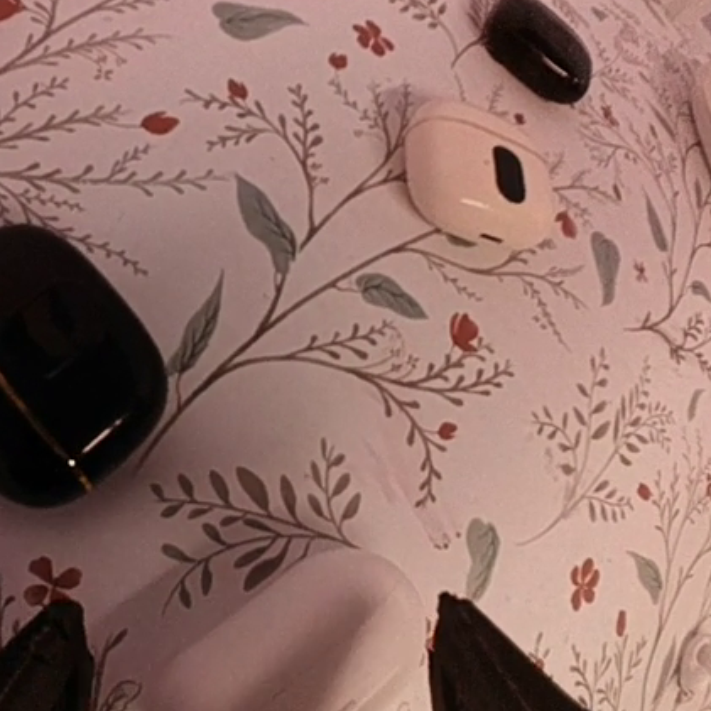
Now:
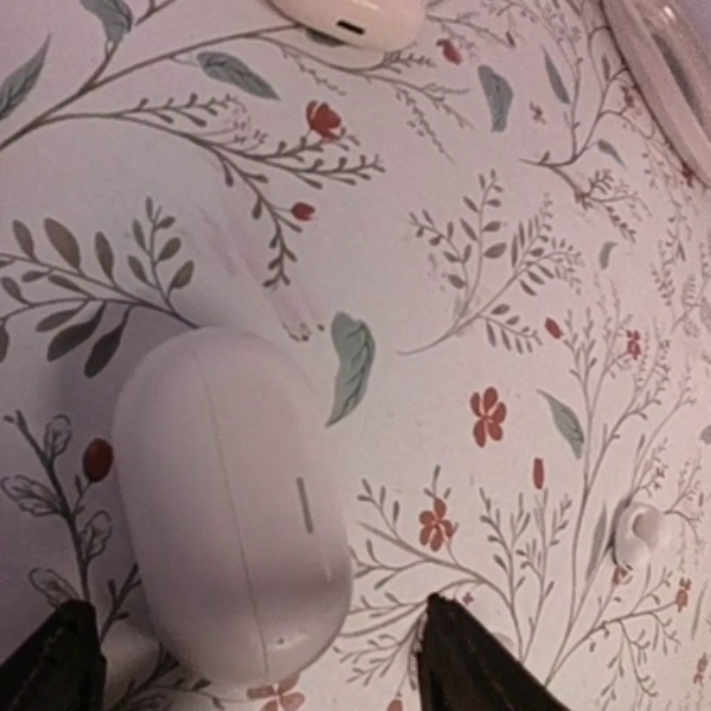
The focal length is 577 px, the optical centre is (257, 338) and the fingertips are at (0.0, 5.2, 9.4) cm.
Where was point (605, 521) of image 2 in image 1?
[674, 652]
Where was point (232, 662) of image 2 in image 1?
out of view
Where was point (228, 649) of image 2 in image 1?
out of view
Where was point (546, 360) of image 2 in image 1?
[636, 523]
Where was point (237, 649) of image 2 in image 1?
out of view
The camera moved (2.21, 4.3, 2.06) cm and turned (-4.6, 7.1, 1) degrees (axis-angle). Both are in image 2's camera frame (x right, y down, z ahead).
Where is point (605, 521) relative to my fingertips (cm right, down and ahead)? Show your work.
Same point in image 1: (674, 652)
Lens distortion: too large to triangulate
Depth by eye ~ 17.3 cm
Right of the camera ~ 12.4 cm
Down from the camera ~ 6.5 cm
Offset = (right, down, depth) - fingertips = (12.4, 6.5, 17.3) - (0.0, 5.2, 9.4) = (12.4, 1.3, 7.9) cm
Would the fingertips close on that exact spot? no
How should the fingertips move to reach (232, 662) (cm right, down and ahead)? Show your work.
Same point in image 1: out of view, so can't triangulate
Depth by eye ~ 8.5 cm
Right of the camera ~ -0.4 cm
Down from the camera ~ 5.4 cm
Offset = (right, down, depth) - fingertips = (-0.4, 5.4, 8.5) - (0.0, 5.2, 9.4) = (-0.4, 0.2, -0.9) cm
Would the fingertips close on that exact spot? yes
